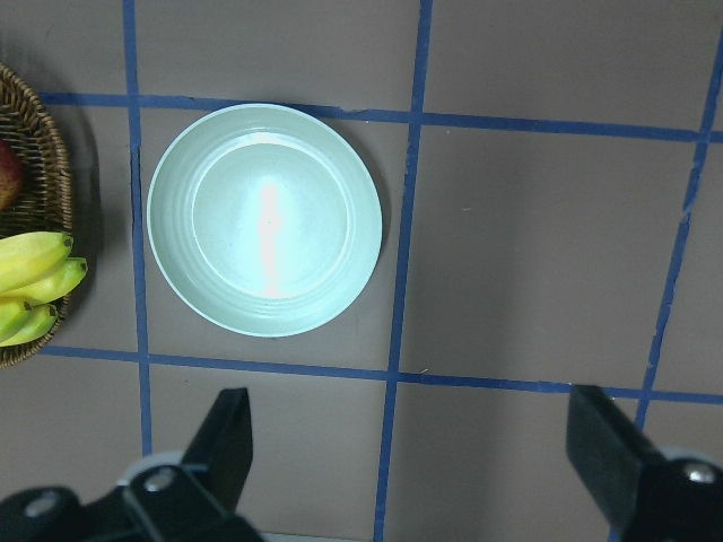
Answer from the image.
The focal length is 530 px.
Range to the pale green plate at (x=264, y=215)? 18.0 inches
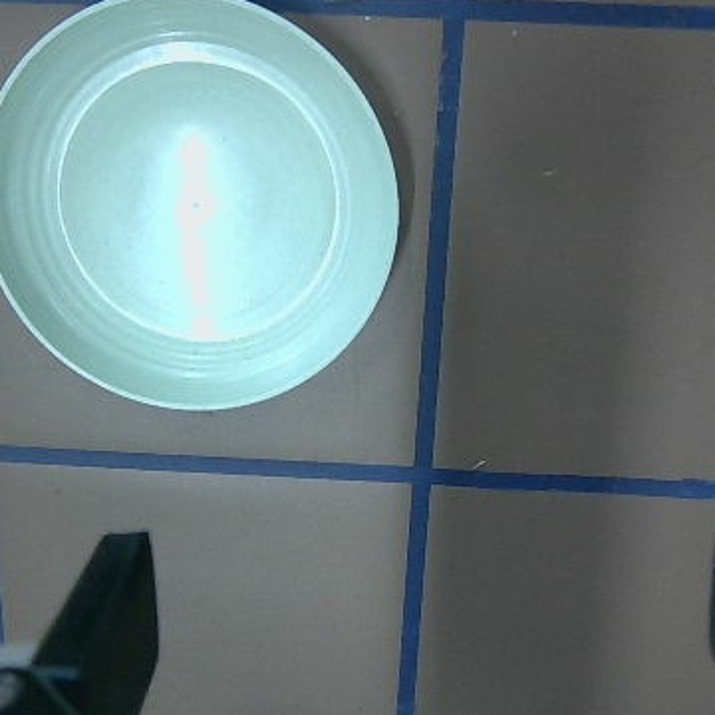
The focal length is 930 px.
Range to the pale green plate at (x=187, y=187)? 17.6 inches
